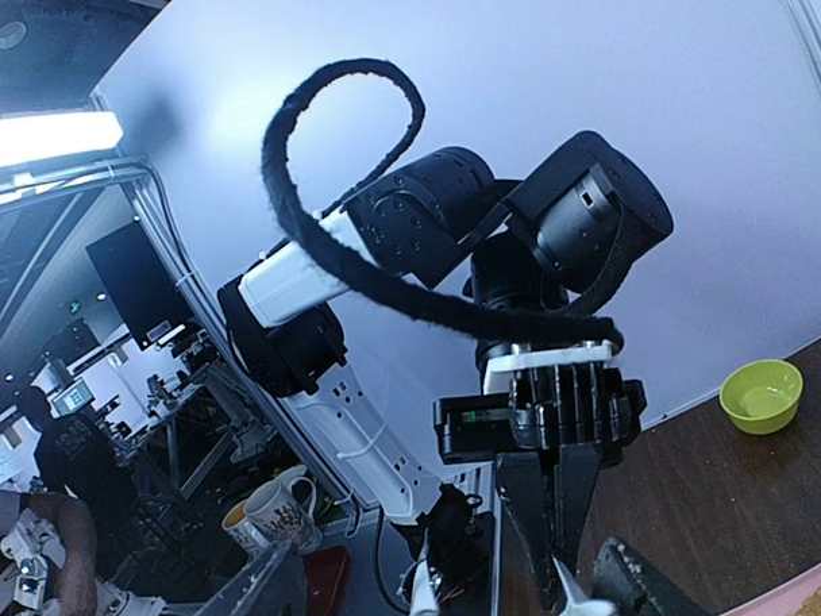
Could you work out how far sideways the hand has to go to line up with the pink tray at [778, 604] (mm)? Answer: 309 mm to the right
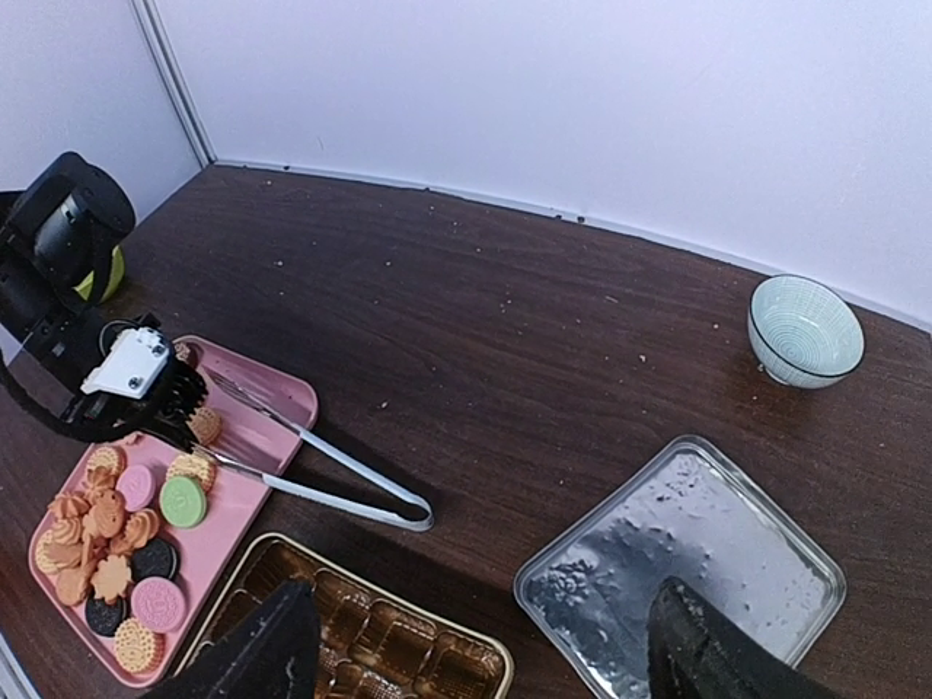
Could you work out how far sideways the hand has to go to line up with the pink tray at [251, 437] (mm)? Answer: 195 mm to the left
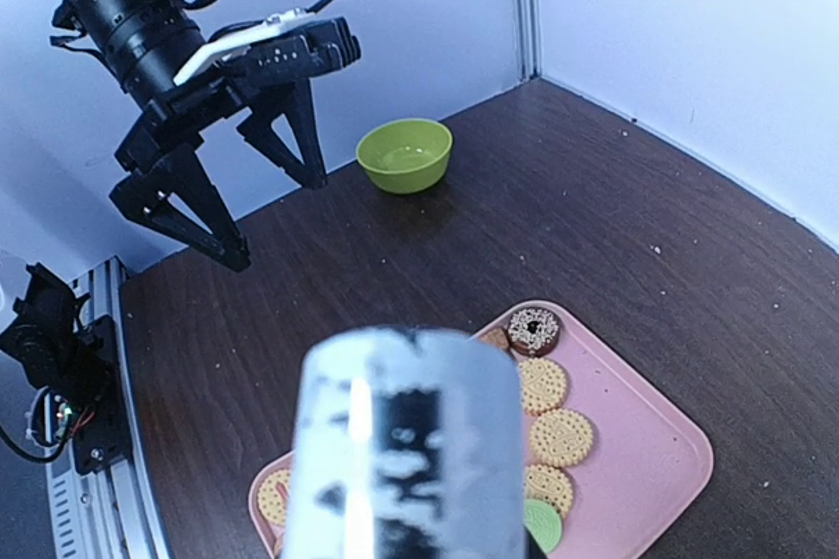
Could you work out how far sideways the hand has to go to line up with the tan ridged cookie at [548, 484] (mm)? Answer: 99 mm to the right
